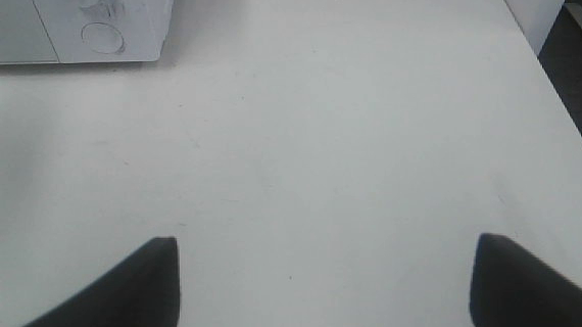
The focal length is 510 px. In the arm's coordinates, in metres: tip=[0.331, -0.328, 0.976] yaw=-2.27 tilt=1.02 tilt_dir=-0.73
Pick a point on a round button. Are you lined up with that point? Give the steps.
Round button: at (103, 37)
Where the gripper would land if lowered vertically: below the picture
Gap right in the picture: about -0.186 m
Gap up in the picture: about 0.316 m
Picture right, in the arm's axes = (cos(yaw), sin(yaw)) = (cos(-2.27), sin(-2.27)) = (-0.644, -0.765)
Picture up, in the arm's axes = (-sin(yaw), cos(yaw)) = (0.765, -0.644)
Move = gap right * picture right + gap up * picture up = -0.186 * (-0.644, -0.765) + 0.316 * (0.765, -0.644) = (0.362, -0.061) m
Goal = tip + move = (0.331, -0.328) + (0.362, -0.061) = (0.693, -0.389) m
Length of the move = sqrt(0.362^2 + (-0.061)^2) = 0.367 m
Lined up (within 0.02 m)? 0.367 >= 0.02, so no
